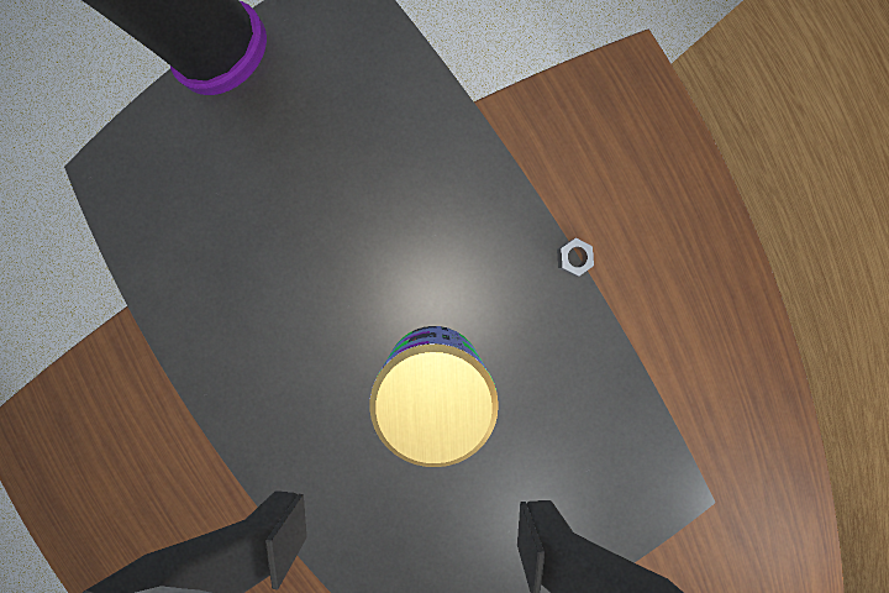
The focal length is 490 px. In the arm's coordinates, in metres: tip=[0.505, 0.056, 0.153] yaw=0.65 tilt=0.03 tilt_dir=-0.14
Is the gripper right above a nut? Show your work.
Nut: at (585, 255)
Spot straight below the gripper: (420, 418)
Offset right in the image ≈ 0.123 m
Offset up in the image ≈ 0.100 m
Image right, in the arm's axes = (cos(yaw), sin(yaw)) = (cos(0.65), sin(0.65)) = (0.796, 0.605)
Image up, in the arm's axes = (-sin(yaw), cos(yaw)) = (-0.605, 0.796)
Move = offset right × image right + offset up × image up = 0.123 × (0.796, 0.605) + 0.100 × (-0.605, 0.796) = (0.037, 0.154) m
Target = tip + move = (0.505, 0.056) + (0.037, 0.154) = (0.542, 0.210) m
Length of the move = √(0.037² + 0.154²) = 0.158 m
Lined up (within 0.02 m)? 0.158 ≥ 0.02, so no
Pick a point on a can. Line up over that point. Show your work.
Can: at (434, 398)
Spot straight below the gripper: (420, 418)
Offset right in the image ≈ 0.007 m
Offset up in the image ≈ 0.012 m
Image right, in the arm's axes = (cos(yaw), sin(yaw)) = (cos(0.65), sin(0.65)) = (0.796, 0.605)
Image up, in the arm's axes = (-sin(yaw), cos(yaw)) = (-0.605, 0.796)
Move = offset right × image right + offset up × image up = 0.007 × (0.796, 0.605) + 0.012 × (-0.605, 0.796) = (-0.002, 0.014) m
Target = tip + move = (0.505, 0.056) + (-0.002, 0.014) = (0.503, 0.070) m
Length of the move = √((-0.002)² + 0.014²) = 0.014 m
Lined up before the move (within 0.02 m)? 0.014 < 0.02, so yes
